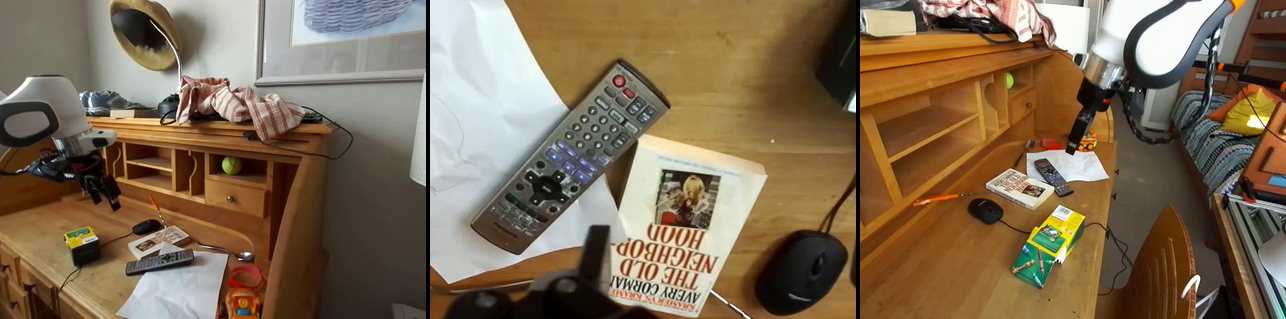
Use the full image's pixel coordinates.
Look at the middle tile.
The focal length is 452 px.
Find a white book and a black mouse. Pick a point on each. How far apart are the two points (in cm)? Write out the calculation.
White book: pixel (685, 228), depth ~ 38.6 cm
Black mouse: pixel (802, 273), depth ~ 40.7 cm
Offset in the image plane ~ 11.4 cm
Depth offset = 40.7 - 38.6 = 2.1 cm
Total distance = sqrt(offset in the image plane**2 + depth offset**2) = sqrt(11.4**2 + 2.1**2) = 11.6 cm
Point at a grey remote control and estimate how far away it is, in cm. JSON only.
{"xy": [570, 158], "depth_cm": 34.5}
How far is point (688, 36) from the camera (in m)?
0.31
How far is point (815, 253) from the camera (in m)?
0.40
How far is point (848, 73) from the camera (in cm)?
26.9
